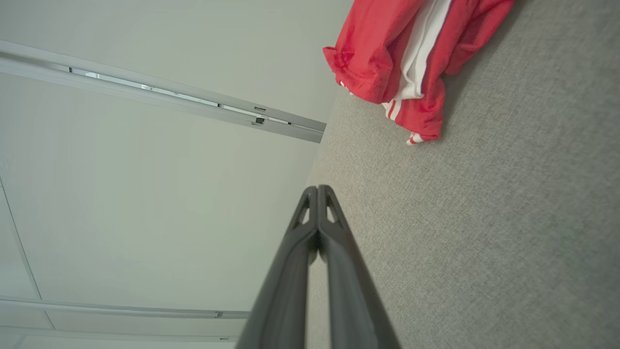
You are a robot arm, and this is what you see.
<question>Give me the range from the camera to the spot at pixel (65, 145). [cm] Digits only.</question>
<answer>68.6</answer>
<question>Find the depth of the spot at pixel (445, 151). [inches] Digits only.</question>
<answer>7.1</answer>
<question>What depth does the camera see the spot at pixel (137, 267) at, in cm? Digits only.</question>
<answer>95.3</answer>
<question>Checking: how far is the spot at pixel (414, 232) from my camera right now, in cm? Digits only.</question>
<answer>19.4</answer>
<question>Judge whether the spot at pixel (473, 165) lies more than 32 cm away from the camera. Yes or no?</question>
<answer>No</answer>
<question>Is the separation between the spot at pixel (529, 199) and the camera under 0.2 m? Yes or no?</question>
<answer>Yes</answer>
